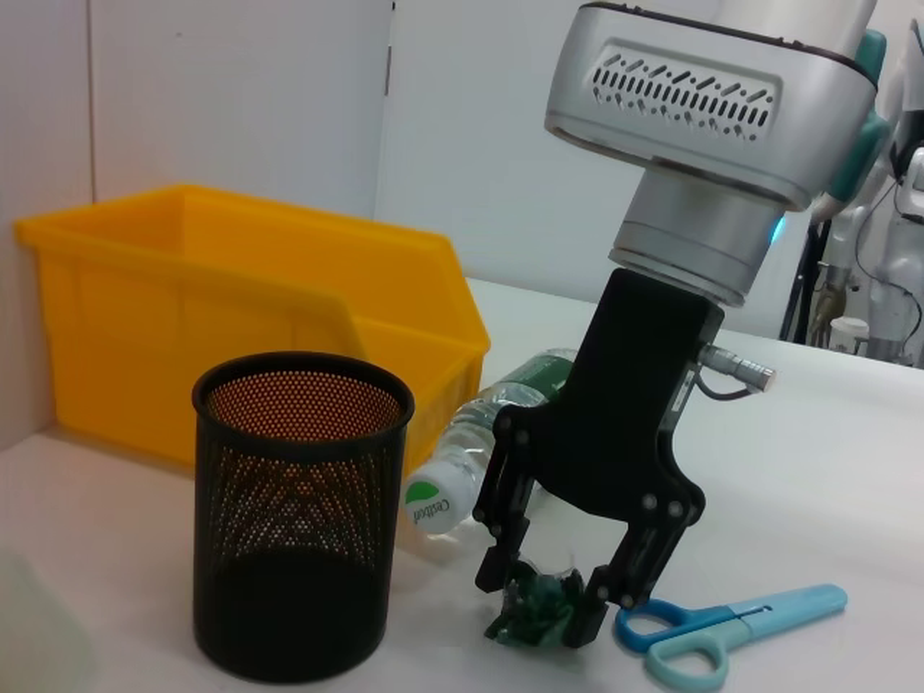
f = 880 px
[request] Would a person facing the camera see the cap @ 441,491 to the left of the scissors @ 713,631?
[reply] no
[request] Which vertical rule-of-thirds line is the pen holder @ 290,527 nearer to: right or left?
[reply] left
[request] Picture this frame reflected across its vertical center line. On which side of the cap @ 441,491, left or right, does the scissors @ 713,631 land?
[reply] left
